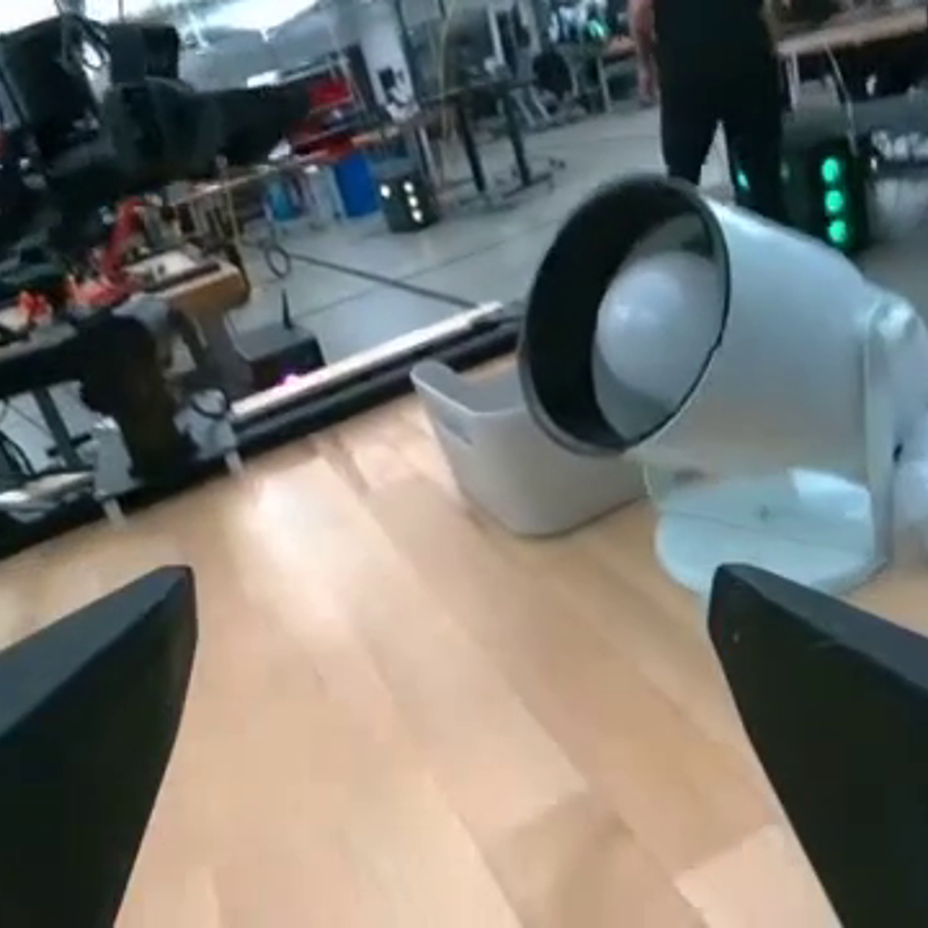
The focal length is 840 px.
the white round gadget seen at column 720, row 359 span across = 0.197 m
the white round gadget seen at column 720, row 359 distance from lens = 0.289 m
